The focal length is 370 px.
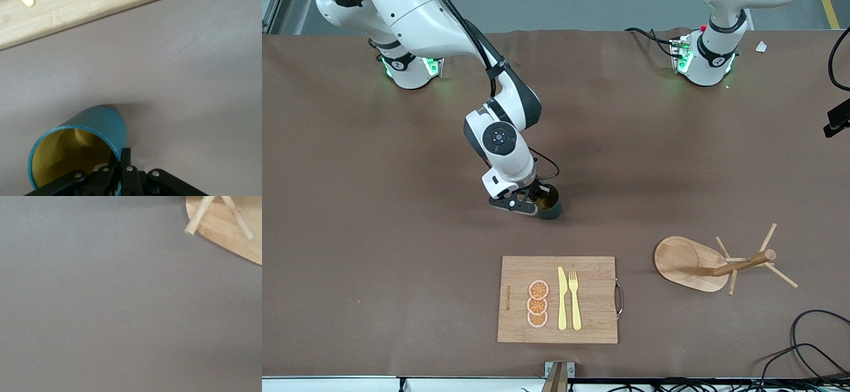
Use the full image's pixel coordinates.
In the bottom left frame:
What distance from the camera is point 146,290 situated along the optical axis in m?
0.627

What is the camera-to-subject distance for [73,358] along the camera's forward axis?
0.651m

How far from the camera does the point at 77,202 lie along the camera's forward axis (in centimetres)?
62.3

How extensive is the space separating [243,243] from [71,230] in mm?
281

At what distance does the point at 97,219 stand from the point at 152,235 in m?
0.092

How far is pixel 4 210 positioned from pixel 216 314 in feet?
1.286

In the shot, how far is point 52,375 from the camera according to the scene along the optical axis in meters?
0.658

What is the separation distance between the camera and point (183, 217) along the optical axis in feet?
1.999

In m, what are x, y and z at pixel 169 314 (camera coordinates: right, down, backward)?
(0.066, 0.036, -0.627)

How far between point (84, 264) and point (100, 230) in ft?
0.201

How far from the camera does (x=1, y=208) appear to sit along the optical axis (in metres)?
0.636

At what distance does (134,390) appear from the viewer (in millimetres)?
647

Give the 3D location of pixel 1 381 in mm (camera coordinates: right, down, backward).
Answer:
(-231, 157, -668)

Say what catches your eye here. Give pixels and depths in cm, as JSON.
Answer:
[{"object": "mug tree", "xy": [253, 204], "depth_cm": 58.6}]

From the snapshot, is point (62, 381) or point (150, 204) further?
point (62, 381)

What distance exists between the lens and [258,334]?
0.616 m
